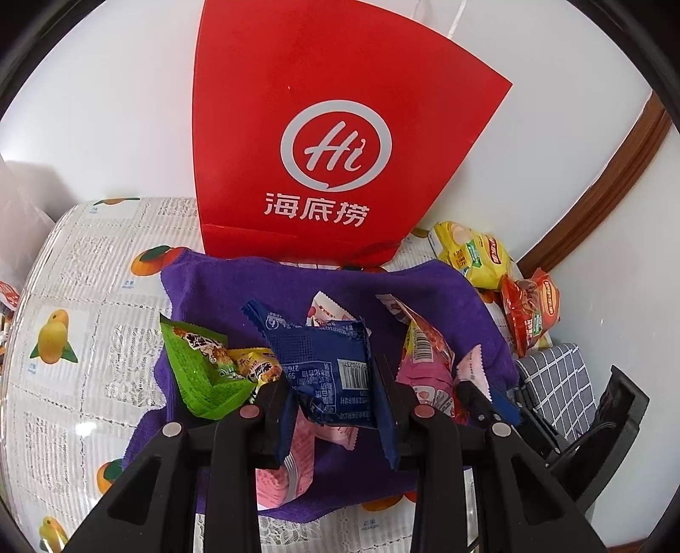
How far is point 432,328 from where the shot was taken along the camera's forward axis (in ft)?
0.868

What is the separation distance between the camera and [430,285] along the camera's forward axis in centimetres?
30.1

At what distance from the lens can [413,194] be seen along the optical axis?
22.4 cm

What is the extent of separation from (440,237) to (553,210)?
33.3 centimetres

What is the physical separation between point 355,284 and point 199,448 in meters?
0.226

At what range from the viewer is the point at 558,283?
0.480 meters

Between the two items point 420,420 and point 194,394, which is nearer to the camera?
point 420,420

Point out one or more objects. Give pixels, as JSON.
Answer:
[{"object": "tabletop", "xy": [85, 275]}, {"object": "plain white wall", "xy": [106, 105]}]

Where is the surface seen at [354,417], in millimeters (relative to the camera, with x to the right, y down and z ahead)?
(8, 51, 100)

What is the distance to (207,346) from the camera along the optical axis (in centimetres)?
16.8

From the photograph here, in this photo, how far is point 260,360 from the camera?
0.188 m

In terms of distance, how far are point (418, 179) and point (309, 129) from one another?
0.106 metres

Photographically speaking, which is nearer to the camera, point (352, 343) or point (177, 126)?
point (352, 343)

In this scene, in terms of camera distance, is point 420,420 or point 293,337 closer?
point 420,420

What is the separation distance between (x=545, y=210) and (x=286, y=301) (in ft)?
1.827

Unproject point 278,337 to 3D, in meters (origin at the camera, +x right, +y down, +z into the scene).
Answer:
(-0.021, 0.015, 0.093)

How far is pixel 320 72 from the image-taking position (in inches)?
4.74

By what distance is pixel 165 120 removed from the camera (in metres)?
0.206
